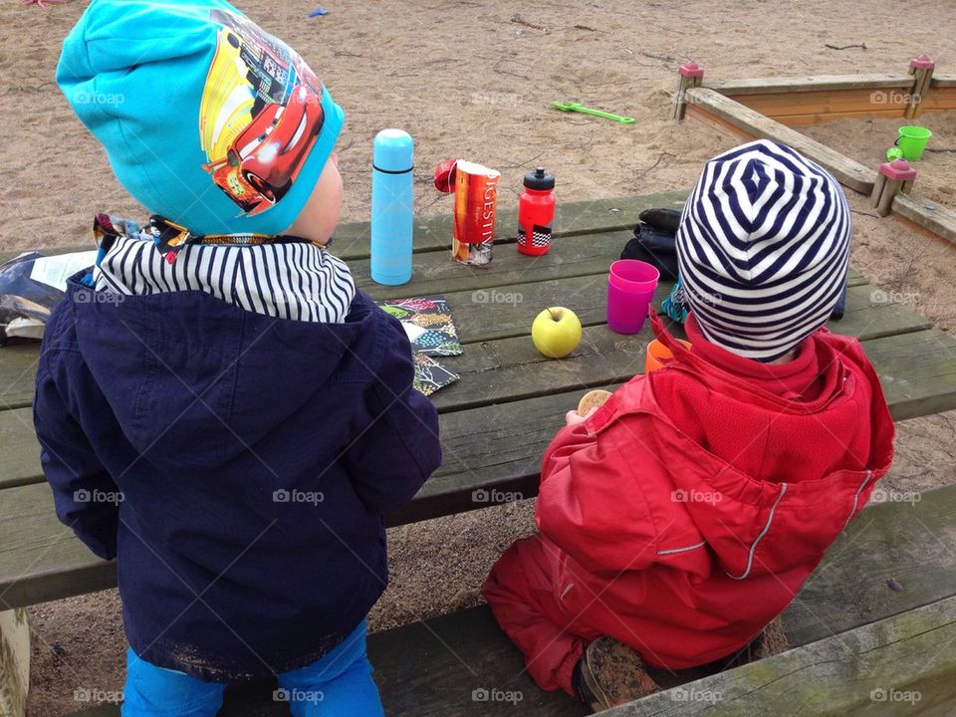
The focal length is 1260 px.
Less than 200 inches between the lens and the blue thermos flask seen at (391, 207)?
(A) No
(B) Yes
(B) Yes
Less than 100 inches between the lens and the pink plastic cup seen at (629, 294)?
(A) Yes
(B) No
(A) Yes
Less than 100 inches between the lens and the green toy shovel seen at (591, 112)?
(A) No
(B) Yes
(A) No
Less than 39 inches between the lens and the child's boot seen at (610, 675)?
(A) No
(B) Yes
(A) No
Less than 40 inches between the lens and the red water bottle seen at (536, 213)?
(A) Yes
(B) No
(B) No
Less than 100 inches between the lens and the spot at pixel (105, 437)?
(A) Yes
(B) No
(A) Yes
